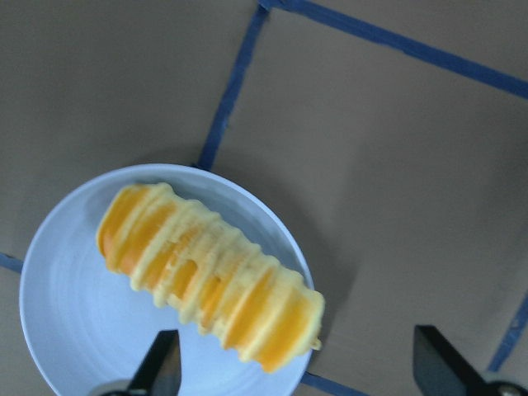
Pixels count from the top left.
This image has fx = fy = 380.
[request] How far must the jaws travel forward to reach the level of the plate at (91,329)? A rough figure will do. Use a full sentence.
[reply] For the fingertips to be even with the plate at (91,329), the arm must advance 11 centimetres.
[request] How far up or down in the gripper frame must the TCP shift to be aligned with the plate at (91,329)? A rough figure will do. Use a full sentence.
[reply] For the arm to point straight at the plate at (91,329), its up/down shift in the gripper's own frame is 5 centimetres down.
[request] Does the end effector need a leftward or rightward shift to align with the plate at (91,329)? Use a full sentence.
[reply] Compared with the jaws, the plate at (91,329) is off to the left.
